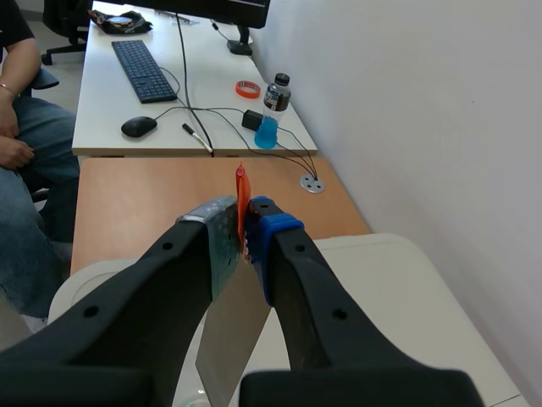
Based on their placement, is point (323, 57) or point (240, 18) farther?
point (240, 18)

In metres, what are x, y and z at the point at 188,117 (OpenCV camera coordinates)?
(-0.268, -0.256, 1.013)

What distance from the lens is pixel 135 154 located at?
0.875 meters

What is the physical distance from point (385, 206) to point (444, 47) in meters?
0.371

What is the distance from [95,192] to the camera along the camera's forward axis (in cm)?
75.1

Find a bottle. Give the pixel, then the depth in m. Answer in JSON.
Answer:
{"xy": [269, 111], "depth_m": 0.936}

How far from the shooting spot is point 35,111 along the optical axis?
1.014 m

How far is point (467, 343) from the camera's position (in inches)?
17.91

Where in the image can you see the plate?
(230, 339)

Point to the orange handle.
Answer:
(240, 200)

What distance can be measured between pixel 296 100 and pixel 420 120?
603 millimetres

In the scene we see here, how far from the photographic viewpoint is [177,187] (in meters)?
0.822

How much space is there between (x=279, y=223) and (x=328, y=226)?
30.26 inches

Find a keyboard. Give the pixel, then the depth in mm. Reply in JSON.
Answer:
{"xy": [143, 59], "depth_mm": 1156}

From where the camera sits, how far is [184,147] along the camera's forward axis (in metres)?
0.916

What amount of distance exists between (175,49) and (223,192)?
77.7 centimetres

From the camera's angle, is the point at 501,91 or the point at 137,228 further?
the point at 137,228

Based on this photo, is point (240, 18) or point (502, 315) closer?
point (502, 315)

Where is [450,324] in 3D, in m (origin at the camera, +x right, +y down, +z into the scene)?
(0.251, 0.177, 0.471)

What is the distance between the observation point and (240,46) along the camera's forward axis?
4.683ft

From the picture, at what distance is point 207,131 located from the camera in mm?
993
